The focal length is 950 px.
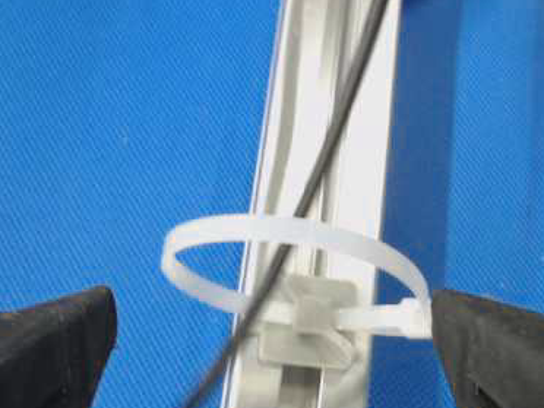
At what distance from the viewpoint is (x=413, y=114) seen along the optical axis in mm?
260

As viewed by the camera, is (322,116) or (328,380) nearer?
(328,380)

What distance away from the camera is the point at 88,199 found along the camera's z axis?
0.241 m

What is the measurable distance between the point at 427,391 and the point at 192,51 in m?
0.112

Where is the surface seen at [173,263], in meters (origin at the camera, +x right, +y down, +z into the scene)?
(-0.018, 0.011, 0.173)

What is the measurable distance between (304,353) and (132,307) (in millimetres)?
54

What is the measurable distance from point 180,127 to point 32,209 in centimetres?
4.4

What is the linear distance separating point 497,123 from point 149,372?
0.117 meters

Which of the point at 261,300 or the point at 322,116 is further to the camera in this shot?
the point at 322,116

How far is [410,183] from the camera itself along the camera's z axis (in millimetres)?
251

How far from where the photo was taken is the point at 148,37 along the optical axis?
26.5 cm

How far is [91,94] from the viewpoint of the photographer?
0.255 meters

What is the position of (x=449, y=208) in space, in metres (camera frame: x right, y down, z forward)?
(0.047, 0.001, 0.249)

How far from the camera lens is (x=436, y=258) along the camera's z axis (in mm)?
243

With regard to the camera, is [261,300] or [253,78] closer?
[261,300]

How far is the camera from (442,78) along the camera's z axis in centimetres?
26.6

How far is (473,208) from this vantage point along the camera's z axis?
0.250 m
